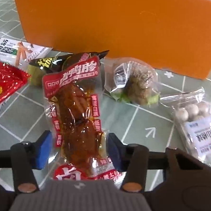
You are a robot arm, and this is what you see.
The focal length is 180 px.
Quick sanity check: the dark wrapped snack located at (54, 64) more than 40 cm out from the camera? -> no
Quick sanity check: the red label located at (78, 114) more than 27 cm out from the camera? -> no
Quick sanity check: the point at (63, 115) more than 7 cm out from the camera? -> yes
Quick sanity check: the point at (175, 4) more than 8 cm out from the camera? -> yes
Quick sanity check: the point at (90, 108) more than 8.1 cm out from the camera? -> yes
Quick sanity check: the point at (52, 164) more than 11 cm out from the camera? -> yes
